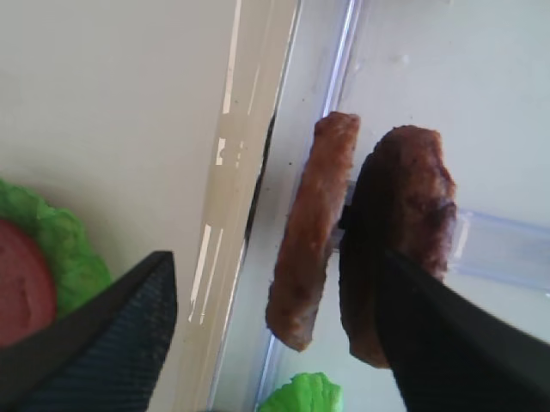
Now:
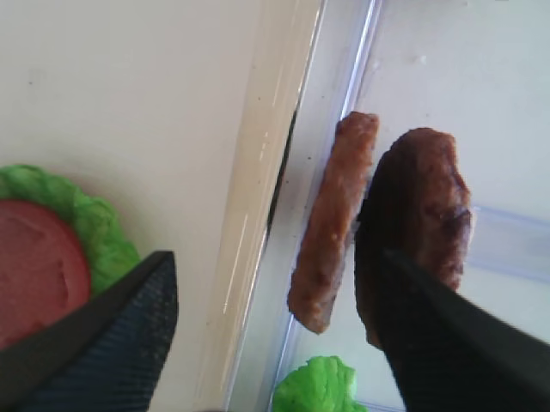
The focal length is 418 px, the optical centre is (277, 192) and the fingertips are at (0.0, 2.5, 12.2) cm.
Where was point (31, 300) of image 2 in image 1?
out of view
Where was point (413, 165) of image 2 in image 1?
[396, 159]
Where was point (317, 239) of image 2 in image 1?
[295, 249]
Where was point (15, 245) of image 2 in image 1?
out of view
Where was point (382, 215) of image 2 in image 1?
[368, 220]
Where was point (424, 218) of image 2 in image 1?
[406, 210]
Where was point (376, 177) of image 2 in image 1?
[360, 181]
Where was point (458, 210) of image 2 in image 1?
[442, 201]
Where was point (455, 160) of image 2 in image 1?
[440, 153]
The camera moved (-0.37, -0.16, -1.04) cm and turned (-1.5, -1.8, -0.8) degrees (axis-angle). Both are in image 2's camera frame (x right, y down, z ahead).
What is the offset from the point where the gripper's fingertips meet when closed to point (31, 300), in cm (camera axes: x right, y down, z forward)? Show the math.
Match in image 1: out of view, so can't triangulate
Depth ≈ 20.1 cm
Right of the camera = (x − centre x) × depth / focal length = (31 − 277) × 20.1 / 418 = -11.8 cm
Down from the camera = (y − centre y) × depth / focal length = (300 − 192) × 20.1 / 418 = 5.2 cm
Offset = (right, down, depth) − fingertips = (-11.8, 5.2, 20.1) − (0.0, 2.5, 12.2) = (-11.8, 2.7, 7.9) cm
Would the fingertips close on that exact spot? no
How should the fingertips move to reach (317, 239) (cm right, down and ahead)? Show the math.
Match in image 1: (295, 249)
Lens distortion: small
Corrected for the turn = (295, 249) rotated by (1.5, 1.8, 0.8) degrees = (307, 238)
Parallax in x = 307 − 317 = -10 px
Pixels from centre = 307 − 277 = 30 px
Depth = (focal length × move right − pixels from centre × move ahead) / parallax = (418 × (-0.37) − 30 × (-1.04)) / (-10) = (-154.66 − (-31.2)) / (-10) = -123.46 / (-10) = 12.3 cm
Right of the camera = (x − centre x) × depth / focal length = (317 − 277) × 12.3 / 418 = 1.2 cm
Down from the camera = (y − centre y) × depth / focal length = (239 − 192) × 12.3 / 418 = 1.4 cm
Offset = (right, down, depth) − fingertips = (1.2, 1.4, 12.3) − (0.0, 2.5, 12.2) = (1.2, -1.1, 0.1) cm
Would the fingertips close on that exact spot? maybe
